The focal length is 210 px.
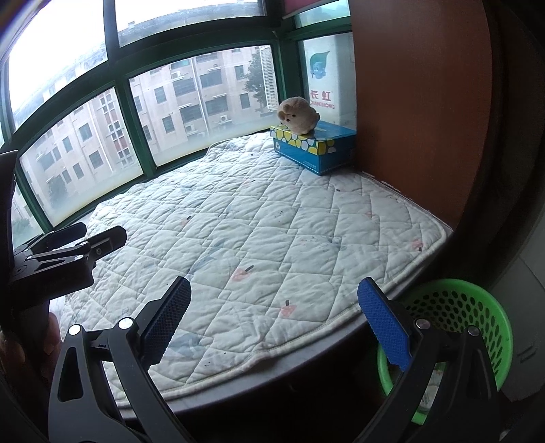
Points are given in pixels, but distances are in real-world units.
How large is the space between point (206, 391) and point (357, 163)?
1.753 ft

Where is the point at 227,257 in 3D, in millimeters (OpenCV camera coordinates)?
(-75, 59, 329)

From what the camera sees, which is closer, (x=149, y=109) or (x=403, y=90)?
(x=403, y=90)

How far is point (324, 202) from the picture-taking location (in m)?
0.399

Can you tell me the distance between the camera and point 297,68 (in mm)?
672

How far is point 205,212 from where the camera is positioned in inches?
17.23

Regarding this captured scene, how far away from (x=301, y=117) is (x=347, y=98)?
61.7 centimetres

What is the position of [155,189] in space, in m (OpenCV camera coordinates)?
(-0.373, -0.095, 0.577)

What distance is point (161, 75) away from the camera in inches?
20.54

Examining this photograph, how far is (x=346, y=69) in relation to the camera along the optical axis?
29.33 inches

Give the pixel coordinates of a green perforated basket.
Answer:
[449,313]

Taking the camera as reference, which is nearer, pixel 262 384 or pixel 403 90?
pixel 262 384

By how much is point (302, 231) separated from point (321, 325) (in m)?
0.165

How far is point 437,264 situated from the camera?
11.84 inches

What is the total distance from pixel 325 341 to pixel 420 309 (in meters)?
0.241

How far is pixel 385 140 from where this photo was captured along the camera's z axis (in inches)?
14.52

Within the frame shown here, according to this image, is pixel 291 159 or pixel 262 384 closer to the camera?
pixel 262 384

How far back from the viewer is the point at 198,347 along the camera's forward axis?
0.212 metres
